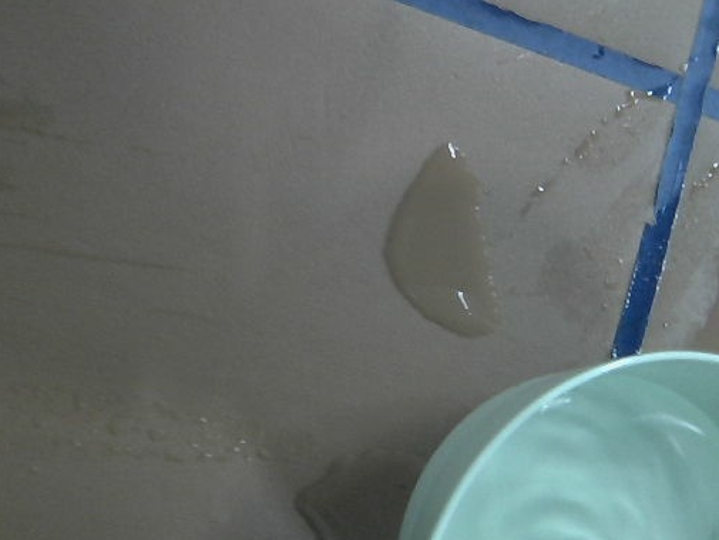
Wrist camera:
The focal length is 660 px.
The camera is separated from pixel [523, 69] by 0.21 m.
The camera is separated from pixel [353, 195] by 0.20 m.
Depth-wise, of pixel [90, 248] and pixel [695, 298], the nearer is pixel [90, 248].
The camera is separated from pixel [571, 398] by 0.19 m.
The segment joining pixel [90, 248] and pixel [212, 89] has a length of 0.06 m.
